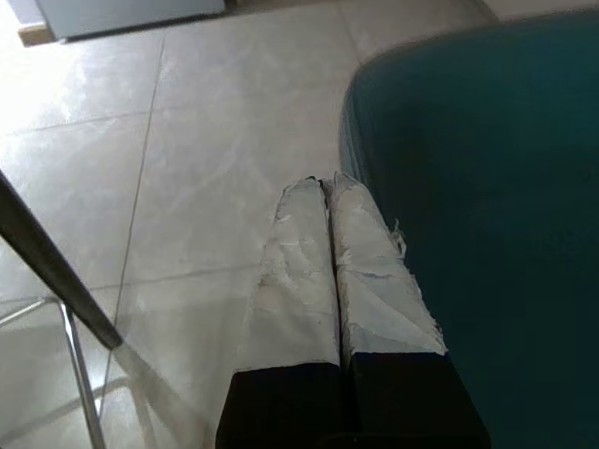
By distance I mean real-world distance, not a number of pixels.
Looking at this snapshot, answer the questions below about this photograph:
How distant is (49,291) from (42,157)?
48.6 centimetres

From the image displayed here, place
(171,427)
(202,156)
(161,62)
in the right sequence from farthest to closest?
(161,62), (202,156), (171,427)

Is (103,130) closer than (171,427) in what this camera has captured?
No

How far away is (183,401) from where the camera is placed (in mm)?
810

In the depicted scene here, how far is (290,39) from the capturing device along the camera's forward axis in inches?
62.28

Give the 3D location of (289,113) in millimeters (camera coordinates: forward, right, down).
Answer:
(1332, -28, -296)

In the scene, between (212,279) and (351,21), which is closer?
(212,279)

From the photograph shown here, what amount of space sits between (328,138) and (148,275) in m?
0.544

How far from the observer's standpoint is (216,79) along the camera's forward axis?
4.839ft

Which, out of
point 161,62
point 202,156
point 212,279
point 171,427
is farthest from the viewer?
point 161,62

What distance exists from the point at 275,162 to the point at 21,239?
0.646 meters

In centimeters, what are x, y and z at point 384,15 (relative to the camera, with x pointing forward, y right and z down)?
(161.8, 27.2, -67.2)

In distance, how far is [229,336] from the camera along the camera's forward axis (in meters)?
0.890

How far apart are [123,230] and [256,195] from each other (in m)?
0.305

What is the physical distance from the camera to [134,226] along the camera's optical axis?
3.616 ft

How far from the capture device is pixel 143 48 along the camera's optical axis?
1.655 meters

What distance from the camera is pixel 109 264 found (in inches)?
40.75

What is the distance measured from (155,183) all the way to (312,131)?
1.338 feet

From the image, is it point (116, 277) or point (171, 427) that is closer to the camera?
point (171, 427)

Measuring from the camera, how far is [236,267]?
99.7 cm

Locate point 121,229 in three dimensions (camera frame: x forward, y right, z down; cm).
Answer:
(109.9, -39.5, 1.2)

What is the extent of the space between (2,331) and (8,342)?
0.034 metres

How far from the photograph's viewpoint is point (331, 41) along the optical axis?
5.083 ft
